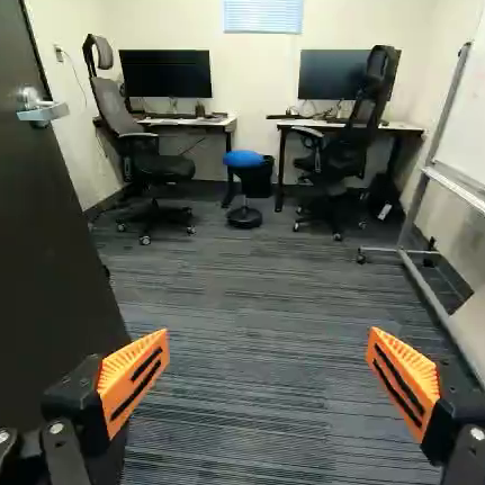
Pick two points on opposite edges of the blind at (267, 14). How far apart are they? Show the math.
Physical span ≈ 69.4 cm
Opposite edges: (223, 14), (302, 14)
Span in pixels = 302 - 223 = 79 px
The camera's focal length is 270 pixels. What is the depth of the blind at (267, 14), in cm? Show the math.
Distance = focal length * physical span / span in pixels = 270 * 69.4 / 79 = 237.2 cm
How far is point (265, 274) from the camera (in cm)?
182.4
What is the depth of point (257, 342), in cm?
134.5
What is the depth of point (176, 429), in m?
1.003
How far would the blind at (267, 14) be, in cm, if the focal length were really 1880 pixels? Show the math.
Distance = focal length * physical span / span in pixels = 1880 * 69.4 / 79 = 1651.5 cm
